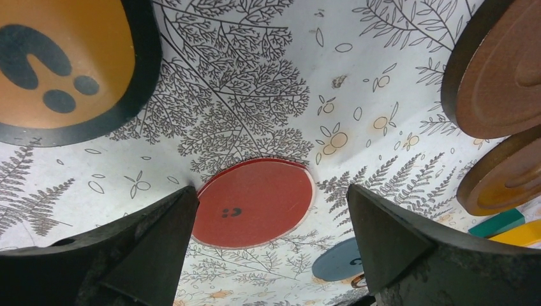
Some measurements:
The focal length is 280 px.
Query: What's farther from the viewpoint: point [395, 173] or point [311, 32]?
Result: Point [395, 173] lies farther out.
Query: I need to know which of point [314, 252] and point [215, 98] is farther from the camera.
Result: That's point [314, 252].
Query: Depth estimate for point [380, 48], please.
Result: It's 0.12 metres away.
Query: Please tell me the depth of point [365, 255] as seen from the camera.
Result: The depth is 0.12 metres.
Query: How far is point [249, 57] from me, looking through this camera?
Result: The camera is 0.11 metres from point [249, 57].
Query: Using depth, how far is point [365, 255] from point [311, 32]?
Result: I'd say 0.10 metres.
